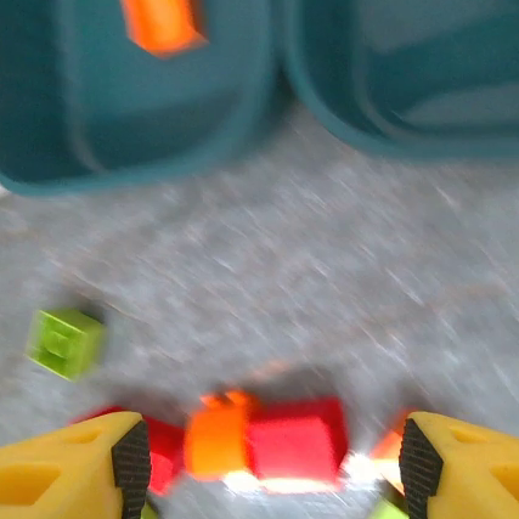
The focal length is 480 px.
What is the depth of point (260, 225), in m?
0.249
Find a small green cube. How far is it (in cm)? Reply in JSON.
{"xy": [66, 344], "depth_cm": 27.3}
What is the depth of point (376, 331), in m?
0.230
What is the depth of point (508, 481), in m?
0.069
